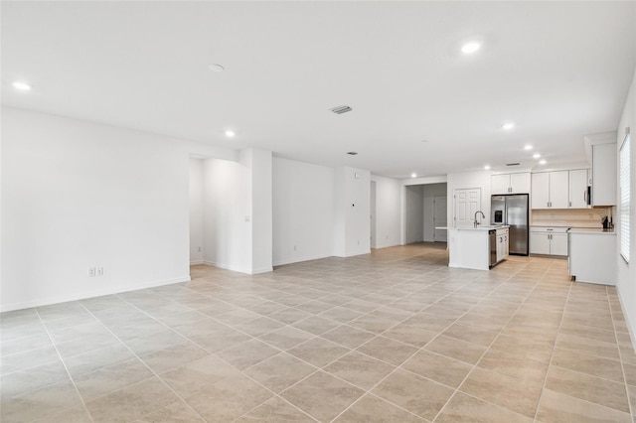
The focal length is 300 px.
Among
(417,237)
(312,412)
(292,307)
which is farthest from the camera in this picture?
(417,237)

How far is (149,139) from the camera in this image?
5.25m

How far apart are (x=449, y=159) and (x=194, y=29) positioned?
22.6 ft

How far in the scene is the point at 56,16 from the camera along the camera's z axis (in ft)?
6.88

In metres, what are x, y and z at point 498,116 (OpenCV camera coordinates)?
(2.50, -1.31, 4.21)

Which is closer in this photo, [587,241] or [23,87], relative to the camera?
[23,87]

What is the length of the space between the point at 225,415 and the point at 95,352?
1744mm

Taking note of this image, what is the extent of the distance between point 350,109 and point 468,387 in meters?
3.22

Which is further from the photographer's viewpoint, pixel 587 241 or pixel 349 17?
pixel 587 241

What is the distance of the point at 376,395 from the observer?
2.11m

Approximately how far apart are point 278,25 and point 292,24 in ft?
0.33

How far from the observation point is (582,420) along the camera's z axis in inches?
73.1

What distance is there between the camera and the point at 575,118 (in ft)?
14.1

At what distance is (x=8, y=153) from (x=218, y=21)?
3.84 m

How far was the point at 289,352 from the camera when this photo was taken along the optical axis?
2.80 metres

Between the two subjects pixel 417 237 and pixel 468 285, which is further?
pixel 417 237

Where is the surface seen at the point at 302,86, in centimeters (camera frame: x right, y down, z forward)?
(-16, -133, 325)

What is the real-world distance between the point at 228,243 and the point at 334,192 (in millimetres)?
3580

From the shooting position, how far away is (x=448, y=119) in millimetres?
4367

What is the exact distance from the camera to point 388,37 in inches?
90.6

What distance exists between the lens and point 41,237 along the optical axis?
4.17 meters

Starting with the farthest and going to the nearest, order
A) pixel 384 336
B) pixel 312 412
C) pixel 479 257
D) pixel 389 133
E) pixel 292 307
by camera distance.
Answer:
pixel 479 257, pixel 389 133, pixel 292 307, pixel 384 336, pixel 312 412

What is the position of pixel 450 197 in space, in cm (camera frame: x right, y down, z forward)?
(461, -50, 1056)
